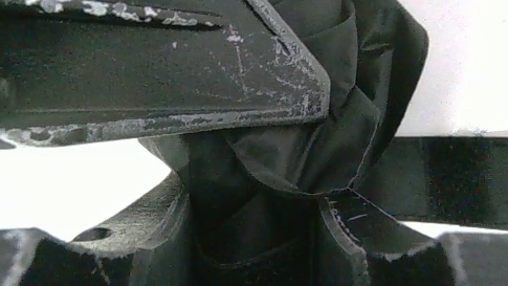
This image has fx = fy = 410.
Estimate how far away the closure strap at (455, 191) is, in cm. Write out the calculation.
True size ≈ 3.0 cm
Endpoints: (454, 224), (459, 136)
Size in the image = sqrt((459 - 454)^2 + (224 - 136)^2) = 88 px
Depth = focal length * true size / size in the image = 410 * 3.0 / 88 = 14.0 cm
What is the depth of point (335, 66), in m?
0.111
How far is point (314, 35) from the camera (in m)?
0.109
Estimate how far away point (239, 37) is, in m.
0.093
